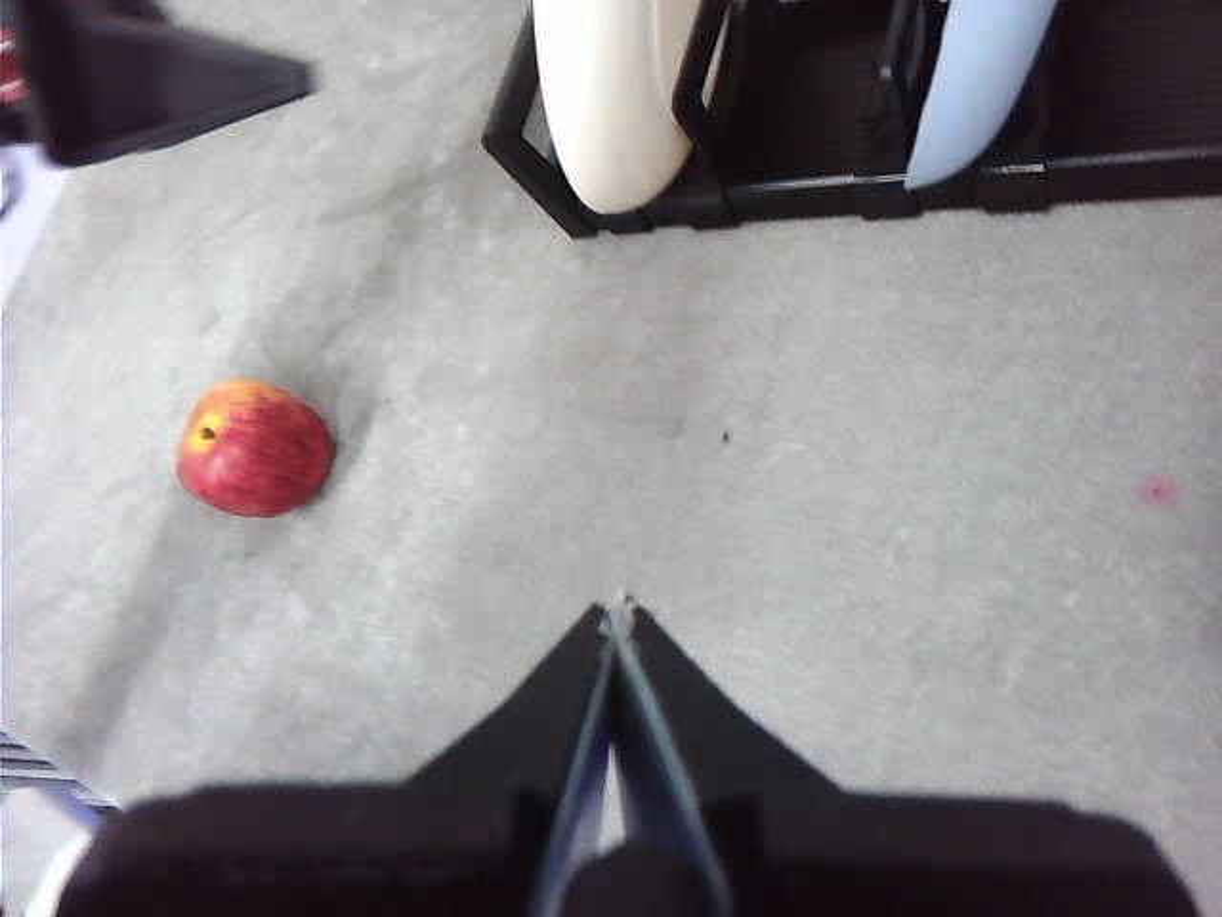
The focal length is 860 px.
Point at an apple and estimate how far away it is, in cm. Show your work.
Location: (256, 449)
Endpoints: (225, 511), (285, 392)
Span in the image = √((285 - 225)² + (511 - 392)²) = 133 px
Real span ≈ 7.0 cm
Depth = focal length · real span / span in the image = 860 · 7.0 / 133 = 45.3 cm
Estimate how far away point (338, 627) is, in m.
0.447
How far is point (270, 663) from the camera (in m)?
0.462
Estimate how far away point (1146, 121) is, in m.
0.323
